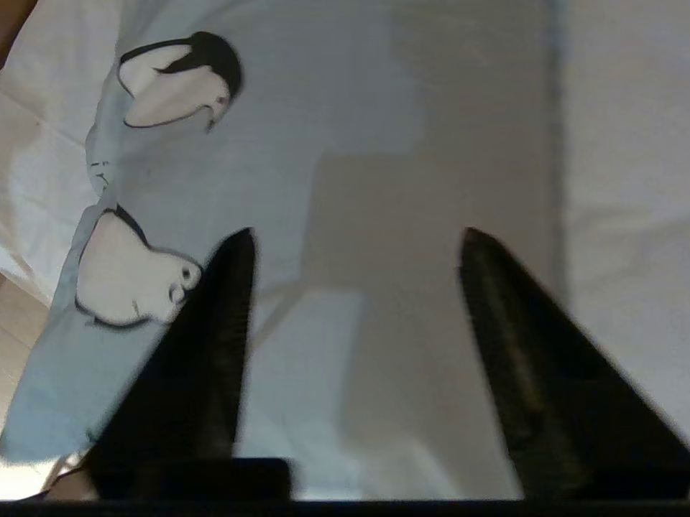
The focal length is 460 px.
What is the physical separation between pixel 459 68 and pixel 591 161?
0.17m

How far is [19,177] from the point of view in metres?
0.45

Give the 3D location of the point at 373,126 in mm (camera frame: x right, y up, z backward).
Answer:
(14, 66, -234)

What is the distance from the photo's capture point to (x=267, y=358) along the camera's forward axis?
0.760 ft

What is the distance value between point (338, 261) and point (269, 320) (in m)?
0.04

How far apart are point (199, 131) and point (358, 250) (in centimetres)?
10.6

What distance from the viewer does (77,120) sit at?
17.21 inches

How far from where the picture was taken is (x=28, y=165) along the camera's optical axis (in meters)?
0.44

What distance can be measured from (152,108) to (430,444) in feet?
0.79

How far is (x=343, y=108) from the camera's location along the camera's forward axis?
0.765ft

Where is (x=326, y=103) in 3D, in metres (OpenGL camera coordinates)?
(-0.010, 0.078, -0.233)

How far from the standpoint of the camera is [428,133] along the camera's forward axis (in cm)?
23.9

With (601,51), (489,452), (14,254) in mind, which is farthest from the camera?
(14,254)

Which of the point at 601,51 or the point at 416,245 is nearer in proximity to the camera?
the point at 416,245

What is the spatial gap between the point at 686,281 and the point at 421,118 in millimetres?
241

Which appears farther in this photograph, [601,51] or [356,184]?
[601,51]

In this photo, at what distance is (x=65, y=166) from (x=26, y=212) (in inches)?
2.48

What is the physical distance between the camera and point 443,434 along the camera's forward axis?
219mm

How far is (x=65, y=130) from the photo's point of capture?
43.8cm

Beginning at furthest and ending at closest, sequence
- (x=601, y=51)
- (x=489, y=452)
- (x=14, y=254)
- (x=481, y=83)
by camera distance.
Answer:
(x=14, y=254), (x=601, y=51), (x=481, y=83), (x=489, y=452)

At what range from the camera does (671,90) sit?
0.37 metres

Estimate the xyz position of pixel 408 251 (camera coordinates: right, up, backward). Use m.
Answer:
(0.030, 0.003, -0.228)
